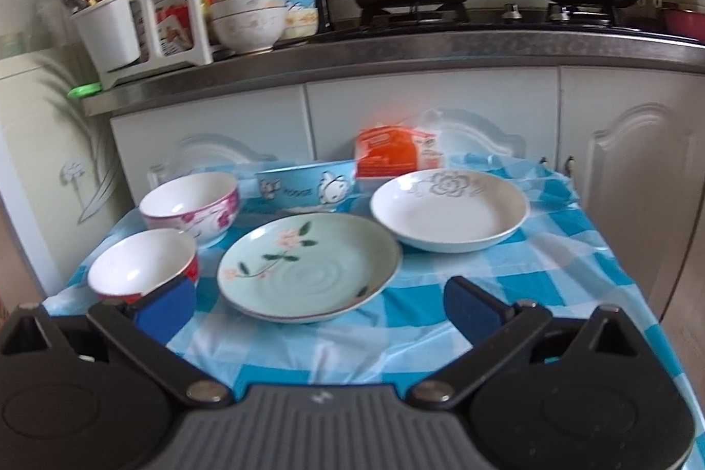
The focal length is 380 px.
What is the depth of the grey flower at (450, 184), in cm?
50.0
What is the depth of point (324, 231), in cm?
41.5
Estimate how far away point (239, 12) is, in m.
0.531
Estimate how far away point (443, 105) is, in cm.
54.8
